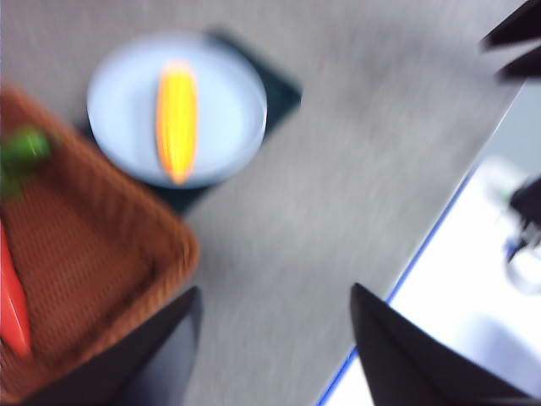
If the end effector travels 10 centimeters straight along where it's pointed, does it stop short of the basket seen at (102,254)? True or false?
true

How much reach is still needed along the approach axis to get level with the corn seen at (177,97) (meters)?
about 0.375 meters

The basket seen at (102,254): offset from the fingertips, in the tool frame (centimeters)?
17.8 centimeters left; 11.4 centimeters down; 24.4 centimeters forward

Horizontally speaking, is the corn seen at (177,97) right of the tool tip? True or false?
false

